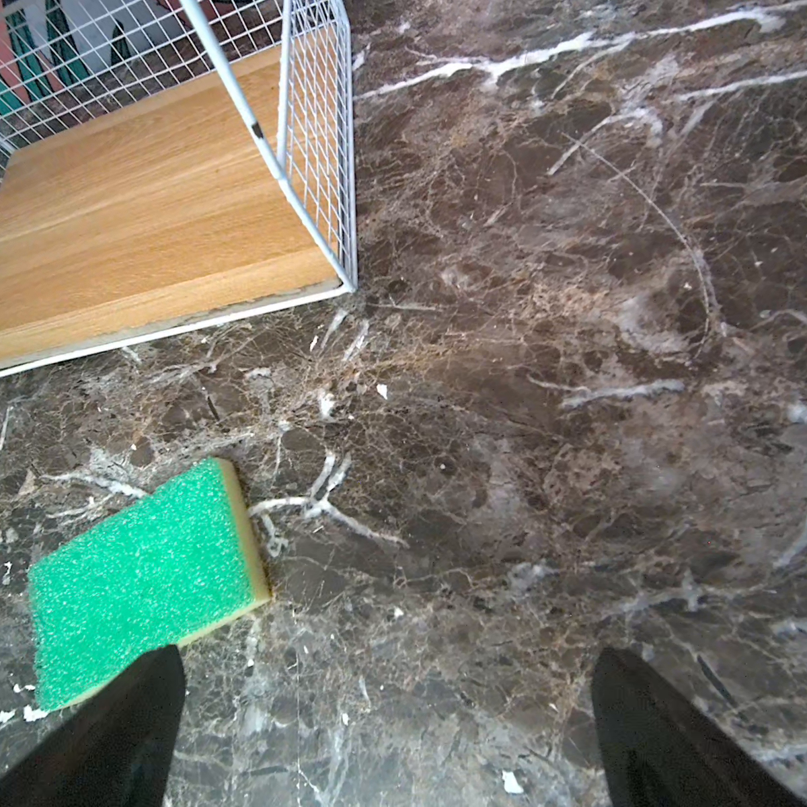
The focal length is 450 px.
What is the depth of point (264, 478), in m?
0.234
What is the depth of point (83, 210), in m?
0.322
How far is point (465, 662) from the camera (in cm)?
18.3
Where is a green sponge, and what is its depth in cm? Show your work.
Pixel: (163, 573)
Edge pixels: (36, 636), (250, 523)
Size in the image = √((250 − 36)² + (636 − 523)²) = 242 px
Real size ≈ 11.8 cm
Depth = focal length × real size ÷ size in the image = 450 × 11.8 ÷ 242 = 21.9 cm
